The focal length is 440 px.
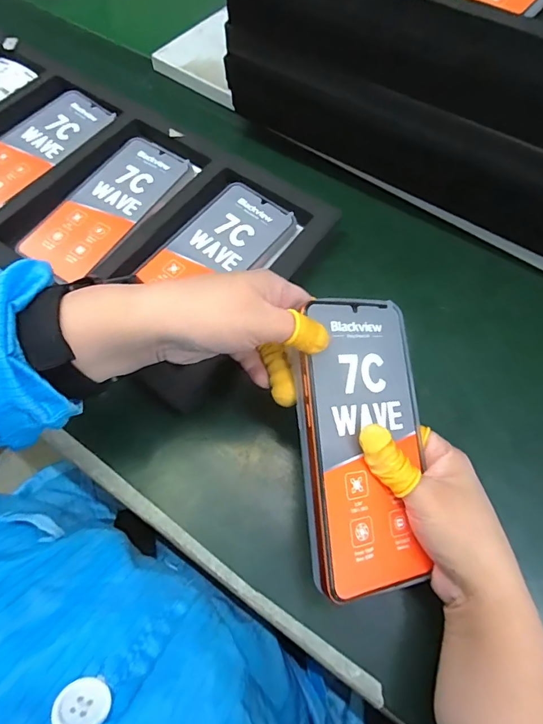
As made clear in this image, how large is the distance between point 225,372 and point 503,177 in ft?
0.869

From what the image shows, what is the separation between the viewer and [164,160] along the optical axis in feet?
1.353

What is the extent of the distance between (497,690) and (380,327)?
7.39 inches

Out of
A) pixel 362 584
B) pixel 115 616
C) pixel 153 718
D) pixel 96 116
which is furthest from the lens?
pixel 96 116

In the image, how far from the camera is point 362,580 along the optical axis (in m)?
0.247

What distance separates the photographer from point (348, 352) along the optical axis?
10.37 inches

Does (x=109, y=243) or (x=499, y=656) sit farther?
(x=109, y=243)

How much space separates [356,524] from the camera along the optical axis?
0.823 ft

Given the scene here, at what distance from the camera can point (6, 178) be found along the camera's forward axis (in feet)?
1.330

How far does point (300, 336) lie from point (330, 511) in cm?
9.7

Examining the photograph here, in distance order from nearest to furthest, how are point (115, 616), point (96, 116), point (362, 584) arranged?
point (115, 616) → point (362, 584) → point (96, 116)

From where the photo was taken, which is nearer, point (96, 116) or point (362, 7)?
point (362, 7)

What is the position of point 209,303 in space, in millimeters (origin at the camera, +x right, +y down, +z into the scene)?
(-32, -31, 228)

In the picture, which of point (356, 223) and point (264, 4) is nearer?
point (264, 4)

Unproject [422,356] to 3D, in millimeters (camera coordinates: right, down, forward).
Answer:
(120, -6, 350)

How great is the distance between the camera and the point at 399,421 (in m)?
0.273

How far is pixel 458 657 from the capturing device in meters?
0.247

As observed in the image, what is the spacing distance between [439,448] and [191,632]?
16.9 centimetres

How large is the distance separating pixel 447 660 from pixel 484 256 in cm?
30.8

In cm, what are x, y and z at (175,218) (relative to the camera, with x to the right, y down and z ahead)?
(-8.6, -13.1, 38.5)

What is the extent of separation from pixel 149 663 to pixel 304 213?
0.325 meters

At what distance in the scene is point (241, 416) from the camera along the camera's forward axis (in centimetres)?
35.8

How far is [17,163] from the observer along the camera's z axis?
0.411m
